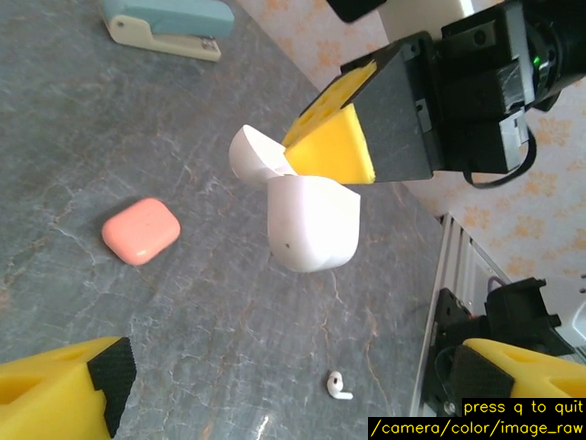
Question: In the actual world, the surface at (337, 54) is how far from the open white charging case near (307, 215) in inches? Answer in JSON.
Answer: {"result_in": 24.6}

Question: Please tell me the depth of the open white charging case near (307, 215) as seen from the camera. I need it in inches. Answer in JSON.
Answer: {"result_in": 4.7}

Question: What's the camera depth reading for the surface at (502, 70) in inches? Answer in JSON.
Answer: {"result_in": 5.6}

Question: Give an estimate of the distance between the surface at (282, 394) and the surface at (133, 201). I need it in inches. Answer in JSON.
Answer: {"result_in": 8.5}

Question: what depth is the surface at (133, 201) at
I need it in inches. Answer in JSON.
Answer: {"result_in": 12.6}

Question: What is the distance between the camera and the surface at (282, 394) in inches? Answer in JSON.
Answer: {"result_in": 12.5}

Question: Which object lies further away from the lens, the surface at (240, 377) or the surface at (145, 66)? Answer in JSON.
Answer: {"result": "surface at (145, 66)"}

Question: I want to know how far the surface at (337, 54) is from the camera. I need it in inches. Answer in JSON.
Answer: {"result_in": 25.9}

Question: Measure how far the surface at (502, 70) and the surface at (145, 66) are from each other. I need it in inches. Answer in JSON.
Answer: {"result_in": 15.2}

